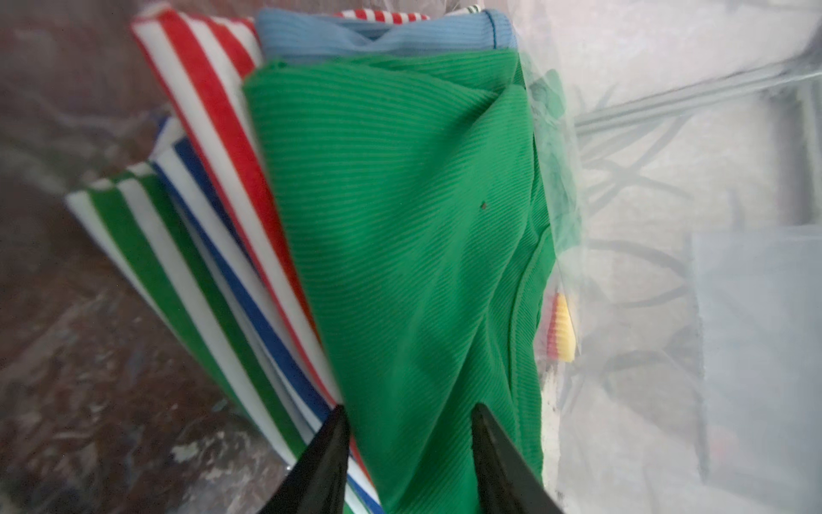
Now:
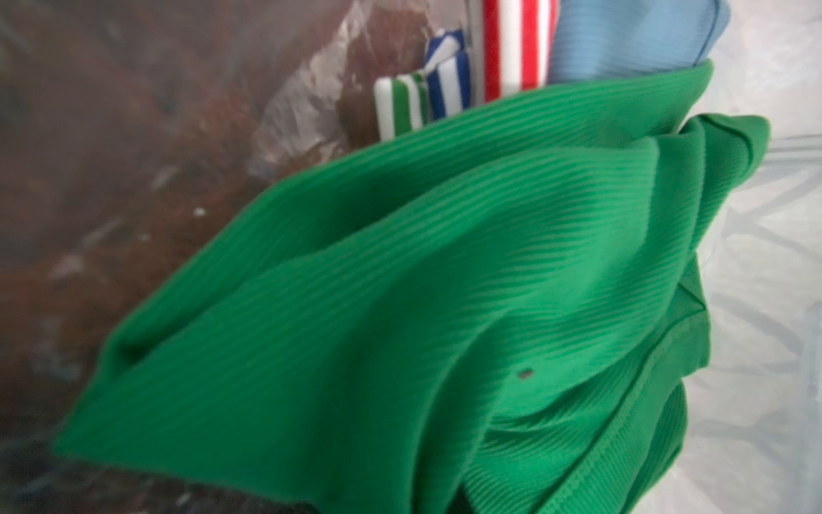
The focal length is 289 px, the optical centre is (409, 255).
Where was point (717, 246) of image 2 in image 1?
[611, 198]
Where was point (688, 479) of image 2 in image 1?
[627, 407]
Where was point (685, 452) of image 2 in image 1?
[621, 385]
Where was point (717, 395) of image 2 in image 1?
[636, 329]
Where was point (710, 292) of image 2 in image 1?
[610, 238]
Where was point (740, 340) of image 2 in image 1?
[645, 277]
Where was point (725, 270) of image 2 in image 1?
[623, 220]
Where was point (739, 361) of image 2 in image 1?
[647, 295]
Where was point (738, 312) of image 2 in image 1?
[639, 253]
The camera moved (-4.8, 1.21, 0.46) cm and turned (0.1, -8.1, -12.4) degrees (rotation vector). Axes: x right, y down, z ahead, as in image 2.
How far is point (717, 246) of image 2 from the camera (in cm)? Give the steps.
Match in image 1: (611, 198)
Lens distortion: small
With the camera's turn undone = (611, 198) rotated by (-0.1, 8.1, 12.4) degrees = (688, 246)
Parallax in x = 688 - 717 = -29 px
Pixels from centre = 688 - 409 = 279 px
Depth = (focal length × move right - pixels from centre × move ahead) / parallax = (289 × (-4.8) - 279 × 0.46) / (-29) = (-1387.2 - 128.34) / (-29) = -1515.54 / (-29) = 52.3 cm
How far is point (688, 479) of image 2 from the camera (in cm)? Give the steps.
Match in image 1: (627, 407)
Lens distortion: small, but non-square pixels can throw off triangulation
Estimated depth ≈ 47.3 cm
